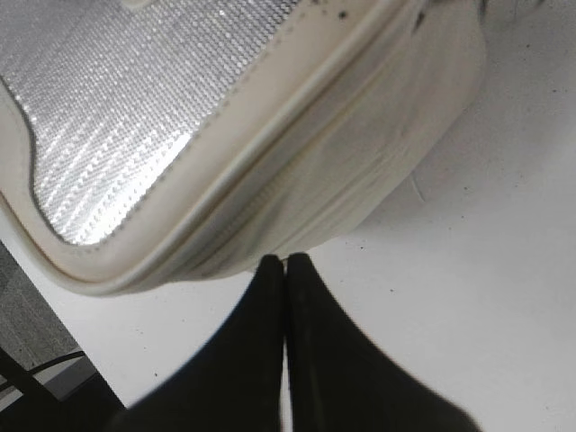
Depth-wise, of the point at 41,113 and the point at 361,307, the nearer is the point at 41,113.
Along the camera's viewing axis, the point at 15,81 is 0.134 m out.
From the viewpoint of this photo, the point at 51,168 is 0.125 m away.
